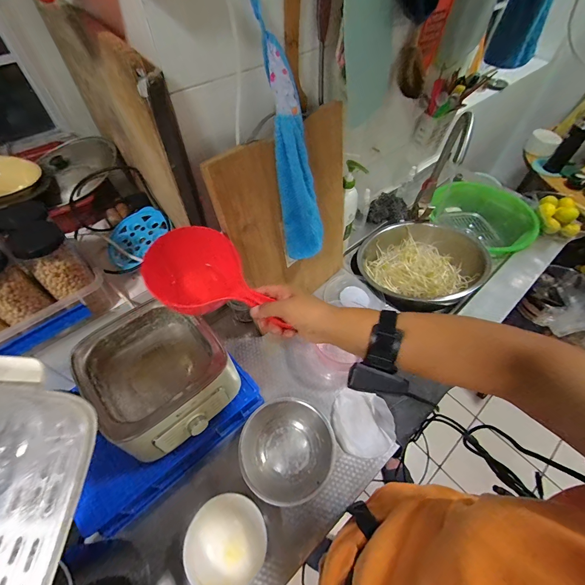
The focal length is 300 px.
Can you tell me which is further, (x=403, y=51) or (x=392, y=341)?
(x=403, y=51)

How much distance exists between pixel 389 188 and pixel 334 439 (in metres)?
0.798

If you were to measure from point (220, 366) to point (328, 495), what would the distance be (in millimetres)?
322

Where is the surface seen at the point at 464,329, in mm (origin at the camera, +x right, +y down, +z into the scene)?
(196, 42, 347)

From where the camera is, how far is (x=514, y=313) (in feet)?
3.936

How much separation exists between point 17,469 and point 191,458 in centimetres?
33.8

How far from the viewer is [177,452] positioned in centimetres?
56.0

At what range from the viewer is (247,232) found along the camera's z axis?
58.1 cm

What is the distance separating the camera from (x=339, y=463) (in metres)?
0.604

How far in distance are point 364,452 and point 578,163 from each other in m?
1.100

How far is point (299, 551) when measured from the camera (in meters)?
0.533

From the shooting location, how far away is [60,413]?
0.995 feet

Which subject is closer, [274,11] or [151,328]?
[274,11]

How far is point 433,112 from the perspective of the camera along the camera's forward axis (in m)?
0.824

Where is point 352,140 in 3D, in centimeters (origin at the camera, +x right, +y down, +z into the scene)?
(16.0, -40.3, 80.5)

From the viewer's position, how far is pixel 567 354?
294 mm

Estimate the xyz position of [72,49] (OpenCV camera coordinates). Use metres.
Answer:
(-0.415, -0.459, 0.574)

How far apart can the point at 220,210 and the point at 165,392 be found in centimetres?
34.1

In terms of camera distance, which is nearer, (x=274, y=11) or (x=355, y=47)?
(x=274, y=11)

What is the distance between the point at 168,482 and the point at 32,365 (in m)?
0.369

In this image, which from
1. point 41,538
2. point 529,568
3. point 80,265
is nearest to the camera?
point 529,568

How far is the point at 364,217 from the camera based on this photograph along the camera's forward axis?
96.4 cm

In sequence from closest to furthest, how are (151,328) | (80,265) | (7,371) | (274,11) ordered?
(7,371) < (274,11) < (80,265) < (151,328)
